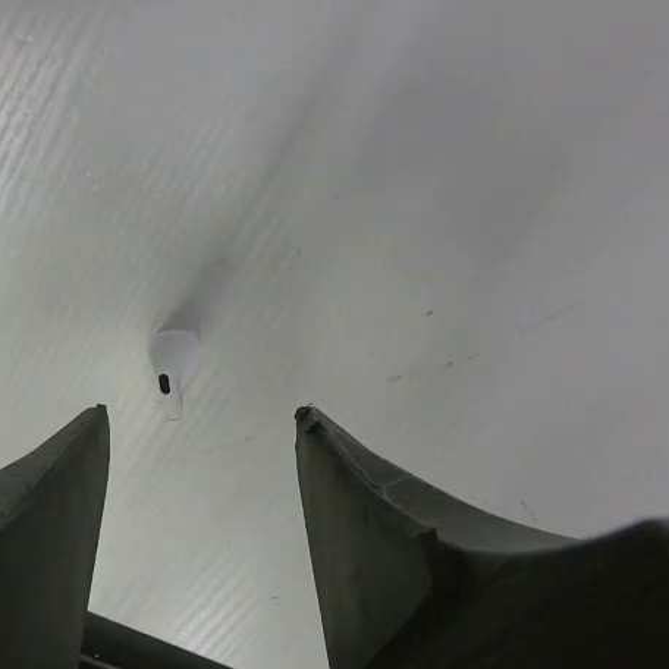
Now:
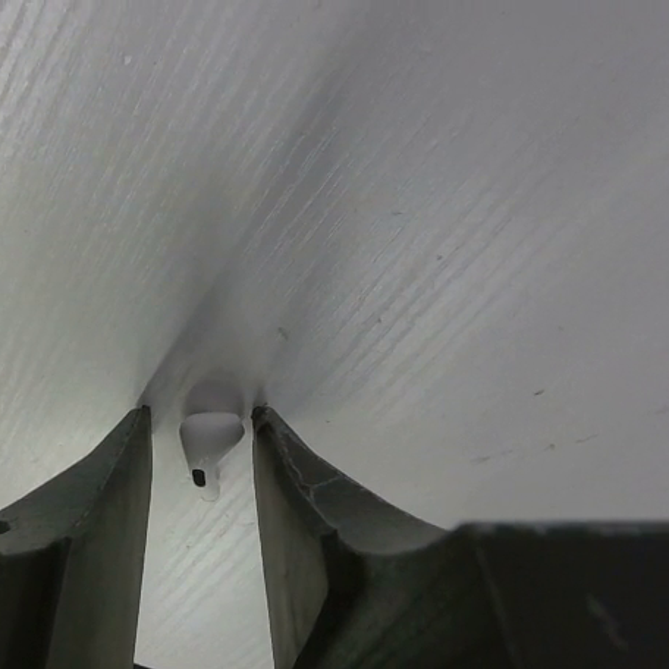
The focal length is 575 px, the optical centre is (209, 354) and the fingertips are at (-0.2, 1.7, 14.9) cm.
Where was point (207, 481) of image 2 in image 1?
[171, 388]
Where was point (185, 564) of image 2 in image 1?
[155, 495]
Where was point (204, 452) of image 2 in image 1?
[168, 363]
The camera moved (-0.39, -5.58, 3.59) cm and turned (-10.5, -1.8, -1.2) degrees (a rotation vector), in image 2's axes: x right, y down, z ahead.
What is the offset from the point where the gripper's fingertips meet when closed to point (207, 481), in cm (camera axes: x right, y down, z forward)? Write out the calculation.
In image 1: (171, 388)
Lens distortion: small
With the camera's turn undone = (171, 388) rotated by (10.5, 1.8, 1.2) degrees = (189, 282)
Shift in y = 282 - 481 = -199 px
Pixels from centre = 282 - 354 = -72 px
Depth = (focal length * move down - pixels from centre * move ahead) / shift = (575 * (-5.58) - (-72) * 3.59) / (-199) = (-3208.5 - (-258.48)) / (-199) = -2950.02 / (-199) = 14.8 cm
Right of the camera = (x - centre x) * depth / focal length = (207 - 209) * 14.8 / 575 = -0.1 cm
Down from the camera = (y - centre y) * depth / focal length = (481 - 354) * 14.8 / 575 = 3.3 cm
Offset = (right, down, depth) - fingertips = (-0.1, 3.3, 14.8) - (-0.2, 1.7, 14.9) = (0.1, 1.6, -0.1) cm
Between the fingers? yes
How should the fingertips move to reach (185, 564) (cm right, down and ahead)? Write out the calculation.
In image 1: (155, 495)
Lens distortion: small
With the camera's turn undone = (155, 495) rotated by (10.5, 1.8, 1.2) degrees = (173, 386)
Shift in y = 386 - 564 = -178 px
Pixels from centre = 386 - 354 = 32 px
Depth = (focal length * move down - pixels from centre * move ahead) / shift = (575 * (-5.58) - 32 * 3.59) / (-178) = (-3208.5 - 114.88) / (-178) = -3323.38 / (-178) = 18.7 cm
Right of the camera = (x - centre x) * depth / focal length = (185 - 209) * 18.7 / 575 = -0.8 cm
Down from the camera = (y - centre y) * depth / focal length = (564 - 354) * 18.7 / 575 = 6.8 cm
Offset = (right, down, depth) - fingertips = (-0.8, 6.8, 18.7) - (-0.2, 1.7, 14.9) = (-0.6, 5.1, 3.8) cm
Between the fingers? no
